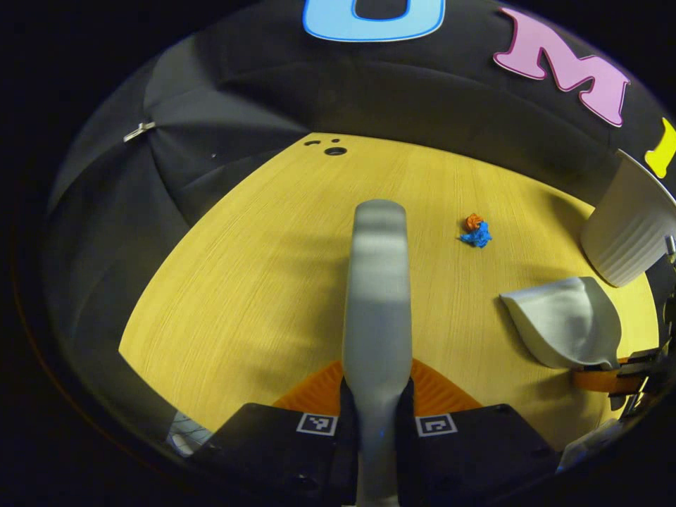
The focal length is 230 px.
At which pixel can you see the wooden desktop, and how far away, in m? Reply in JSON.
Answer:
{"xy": [255, 282], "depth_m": 0.274}

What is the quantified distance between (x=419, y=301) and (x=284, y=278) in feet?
0.544

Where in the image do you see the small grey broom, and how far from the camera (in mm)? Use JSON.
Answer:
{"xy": [378, 289], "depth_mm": 122}

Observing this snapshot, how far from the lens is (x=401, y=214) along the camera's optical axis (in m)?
0.152

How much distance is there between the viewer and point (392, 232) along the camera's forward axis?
0.142 metres

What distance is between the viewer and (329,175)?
0.429 meters

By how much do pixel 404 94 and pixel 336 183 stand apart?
1.056ft

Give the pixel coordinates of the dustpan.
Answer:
(565, 320)

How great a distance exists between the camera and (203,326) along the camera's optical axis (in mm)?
234

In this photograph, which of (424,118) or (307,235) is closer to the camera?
(307,235)

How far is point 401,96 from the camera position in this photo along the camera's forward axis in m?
0.406

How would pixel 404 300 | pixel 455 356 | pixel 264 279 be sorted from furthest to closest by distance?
pixel 264 279
pixel 455 356
pixel 404 300

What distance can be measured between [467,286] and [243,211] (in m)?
0.377

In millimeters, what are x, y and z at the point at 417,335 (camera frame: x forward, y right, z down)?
(214, 82, 100)

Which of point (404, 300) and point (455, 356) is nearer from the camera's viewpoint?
point (404, 300)

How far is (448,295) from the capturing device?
0.794 feet

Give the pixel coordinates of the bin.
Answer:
(631, 225)

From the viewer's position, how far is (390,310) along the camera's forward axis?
115mm

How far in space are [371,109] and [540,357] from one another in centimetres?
67.8

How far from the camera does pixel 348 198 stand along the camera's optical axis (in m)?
0.374

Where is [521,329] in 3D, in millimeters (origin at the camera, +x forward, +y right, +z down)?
(189, 216, 105)
